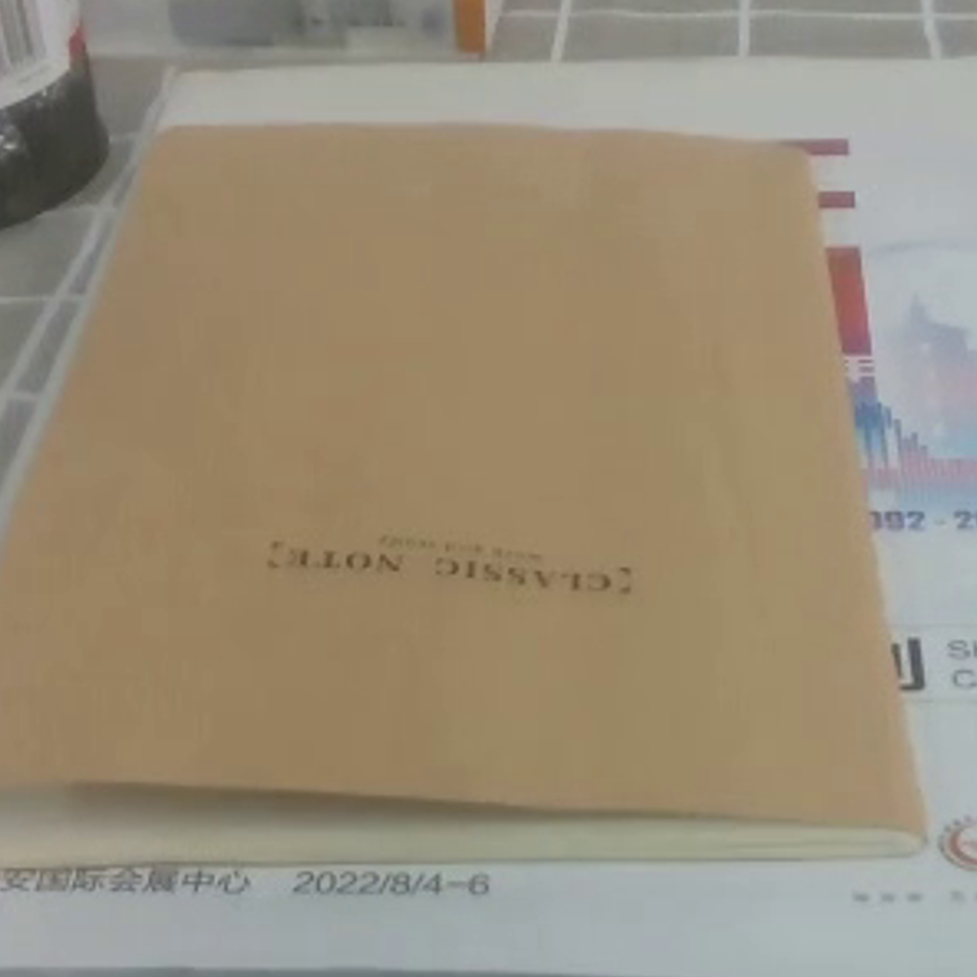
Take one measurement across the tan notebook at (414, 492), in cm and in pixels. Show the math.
True size ~ 14.3 cm
Endpoints: (18, 497), (863, 488)
Apparent size = sqrt((863 - 18)**2 + (497 - 488)**2) = 845 px
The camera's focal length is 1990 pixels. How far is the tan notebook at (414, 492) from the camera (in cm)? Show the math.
Depth = focal length * true size / apparent size = 1990 * 14.3 / 845 = 33.7 cm
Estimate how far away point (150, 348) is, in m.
0.365
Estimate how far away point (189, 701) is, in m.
0.293
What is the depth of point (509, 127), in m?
0.434
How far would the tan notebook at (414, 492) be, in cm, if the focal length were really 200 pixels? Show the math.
Depth = focal length * true size / apparent size = 200 * 14.3 / 845 = 3.4 cm
